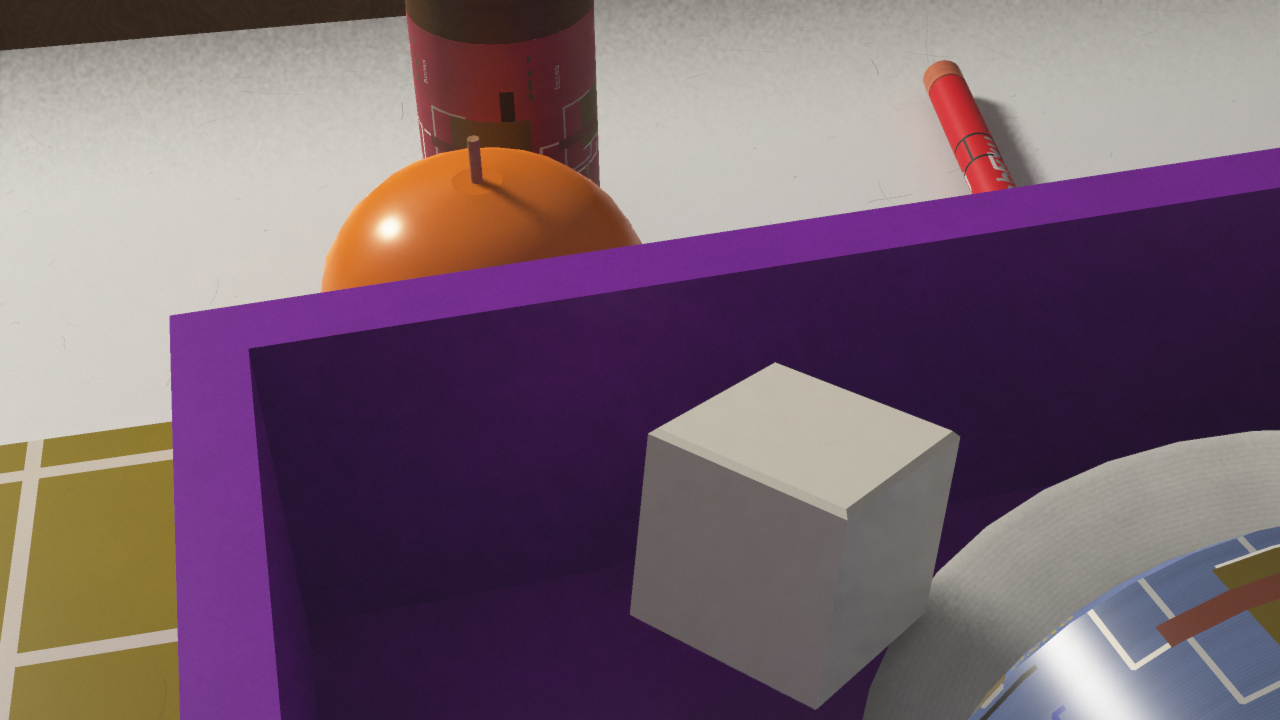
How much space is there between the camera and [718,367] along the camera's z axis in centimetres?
30.8

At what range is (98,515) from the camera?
35.4 cm

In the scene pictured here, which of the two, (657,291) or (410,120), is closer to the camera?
(657,291)

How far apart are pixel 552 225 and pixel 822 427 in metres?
0.102

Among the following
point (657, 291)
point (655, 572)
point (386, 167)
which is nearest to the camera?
point (655, 572)

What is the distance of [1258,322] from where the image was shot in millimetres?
337

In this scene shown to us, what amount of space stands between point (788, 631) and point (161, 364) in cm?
21.8

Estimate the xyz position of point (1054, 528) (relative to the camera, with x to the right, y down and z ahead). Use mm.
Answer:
(71, 29, 274)

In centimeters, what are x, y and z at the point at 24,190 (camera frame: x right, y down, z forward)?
(-17.7, -4.9, 45.8)

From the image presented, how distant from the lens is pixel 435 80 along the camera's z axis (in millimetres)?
373

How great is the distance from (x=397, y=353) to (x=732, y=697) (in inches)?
3.67

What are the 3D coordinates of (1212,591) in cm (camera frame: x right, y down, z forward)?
(5.7, 2.3, 15.9)

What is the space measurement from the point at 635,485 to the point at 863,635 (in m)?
0.089

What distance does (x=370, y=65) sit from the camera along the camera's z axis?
51.3 centimetres

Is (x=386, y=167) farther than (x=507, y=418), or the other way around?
(x=386, y=167)

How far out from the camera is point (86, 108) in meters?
0.494

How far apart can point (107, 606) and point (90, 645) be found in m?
0.011

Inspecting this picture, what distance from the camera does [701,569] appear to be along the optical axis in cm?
24.1

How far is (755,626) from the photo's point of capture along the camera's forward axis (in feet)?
0.781

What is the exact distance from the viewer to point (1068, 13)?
53.6 cm

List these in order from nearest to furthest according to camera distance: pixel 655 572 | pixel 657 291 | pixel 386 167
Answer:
pixel 655 572
pixel 657 291
pixel 386 167

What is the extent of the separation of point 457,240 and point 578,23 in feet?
0.249
